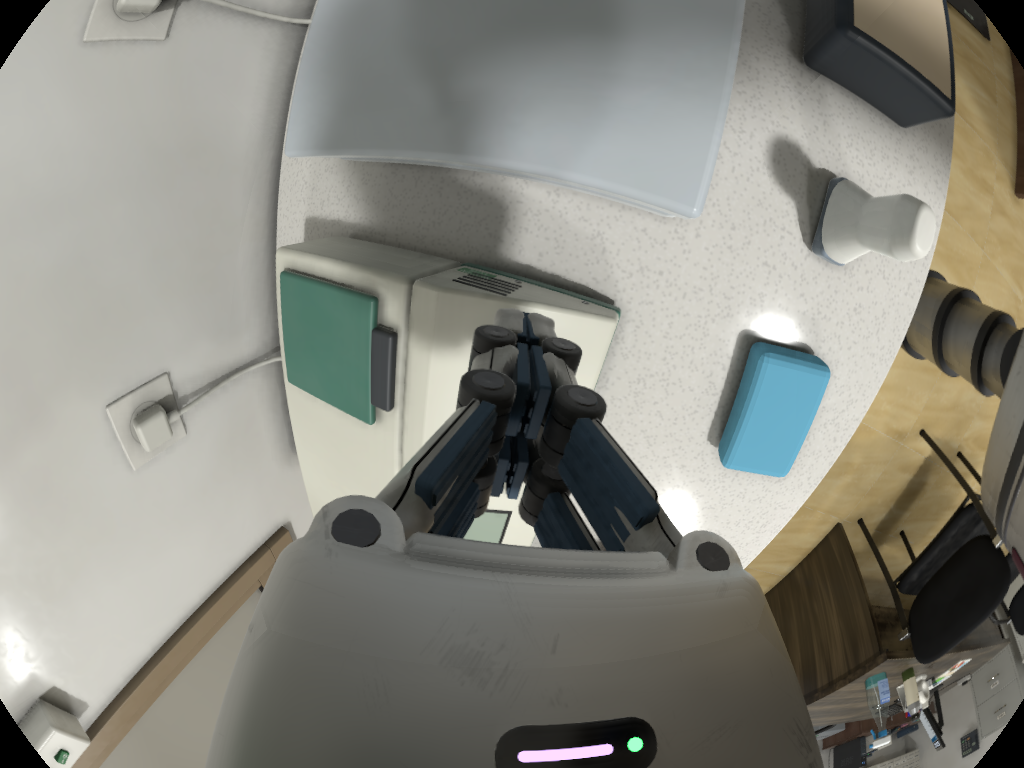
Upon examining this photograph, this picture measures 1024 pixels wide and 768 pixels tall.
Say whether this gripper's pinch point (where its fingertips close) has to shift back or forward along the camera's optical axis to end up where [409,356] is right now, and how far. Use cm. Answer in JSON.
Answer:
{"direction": "forward", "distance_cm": 7.6}

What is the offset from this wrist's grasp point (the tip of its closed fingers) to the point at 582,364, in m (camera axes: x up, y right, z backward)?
(0.010, 0.044, -0.081)

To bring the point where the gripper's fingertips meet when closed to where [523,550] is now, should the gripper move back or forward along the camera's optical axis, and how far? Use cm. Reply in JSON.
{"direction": "back", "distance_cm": 9.4}

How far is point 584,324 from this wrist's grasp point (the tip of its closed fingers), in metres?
0.086

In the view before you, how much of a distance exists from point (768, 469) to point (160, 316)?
55.9 centimetres

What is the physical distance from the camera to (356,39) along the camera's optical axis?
12.7cm

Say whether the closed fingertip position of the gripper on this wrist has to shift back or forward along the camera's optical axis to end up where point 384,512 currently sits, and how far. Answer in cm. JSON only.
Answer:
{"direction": "back", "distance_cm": 9.7}

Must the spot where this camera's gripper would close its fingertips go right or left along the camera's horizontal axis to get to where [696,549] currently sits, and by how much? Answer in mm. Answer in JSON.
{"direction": "right", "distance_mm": 33}

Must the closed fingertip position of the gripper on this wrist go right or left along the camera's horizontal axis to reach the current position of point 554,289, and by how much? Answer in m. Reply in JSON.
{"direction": "right", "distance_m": 0.028}

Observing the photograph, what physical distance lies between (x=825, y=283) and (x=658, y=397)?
0.161 m

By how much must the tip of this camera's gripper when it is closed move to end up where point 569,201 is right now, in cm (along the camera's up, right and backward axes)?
(12.5, 3.9, -8.1)

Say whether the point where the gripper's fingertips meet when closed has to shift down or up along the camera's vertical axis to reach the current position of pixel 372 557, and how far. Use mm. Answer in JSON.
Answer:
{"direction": "down", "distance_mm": 26}

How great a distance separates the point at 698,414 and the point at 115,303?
0.519m

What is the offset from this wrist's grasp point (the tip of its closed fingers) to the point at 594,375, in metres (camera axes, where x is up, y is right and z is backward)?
(0.003, 0.053, -0.086)

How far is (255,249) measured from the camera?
322 mm

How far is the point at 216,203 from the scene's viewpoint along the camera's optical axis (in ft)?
0.811

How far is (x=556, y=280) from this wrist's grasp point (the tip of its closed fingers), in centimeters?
13.5

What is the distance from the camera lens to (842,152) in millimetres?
138

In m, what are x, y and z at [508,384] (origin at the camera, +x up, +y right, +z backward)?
(0.000, -0.001, -0.094)

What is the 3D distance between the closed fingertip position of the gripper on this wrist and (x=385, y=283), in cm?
11.5
